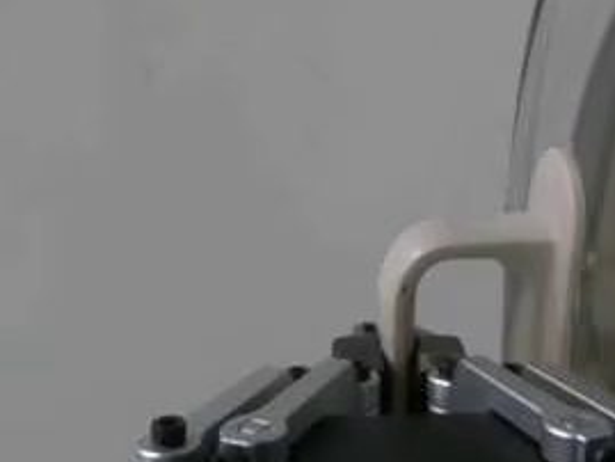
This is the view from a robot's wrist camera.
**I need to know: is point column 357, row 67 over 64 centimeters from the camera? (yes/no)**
No.

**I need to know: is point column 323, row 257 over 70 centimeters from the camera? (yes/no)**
No.

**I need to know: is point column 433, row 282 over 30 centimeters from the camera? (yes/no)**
Yes.

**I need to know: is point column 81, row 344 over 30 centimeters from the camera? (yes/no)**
Yes.

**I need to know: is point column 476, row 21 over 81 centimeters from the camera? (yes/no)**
No.

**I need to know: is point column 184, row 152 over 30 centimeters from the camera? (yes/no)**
Yes.

